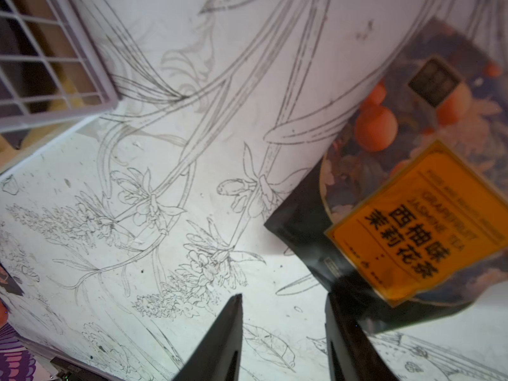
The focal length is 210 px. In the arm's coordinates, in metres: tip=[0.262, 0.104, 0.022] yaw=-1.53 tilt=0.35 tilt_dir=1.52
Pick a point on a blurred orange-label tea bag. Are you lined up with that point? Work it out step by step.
Blurred orange-label tea bag: at (430, 214)
Spot straight below the gripper: (296, 279)
Error right in the picture ~ 0.045 m
Error up in the picture ~ 0.051 m
Picture right, in the arm's axes = (cos(yaw), sin(yaw)) = (cos(-1.53), sin(-1.53)) = (0.041, -0.999)
Picture up, in the arm's axes = (-sin(yaw), cos(yaw)) = (0.999, 0.041)
Move = error right * picture right + error up * picture up = 0.045 * (0.041, -0.999) + 0.051 * (0.999, 0.041) = (0.053, -0.043) m
Goal = tip + move = (0.262, 0.104) + (0.053, -0.043) = (0.315, 0.061) m
Distance to move = sqrt(0.053**2 + (-0.043)**2) = 0.068 m
Lined up (within 0.02 m)? 0.068 >= 0.02, so no
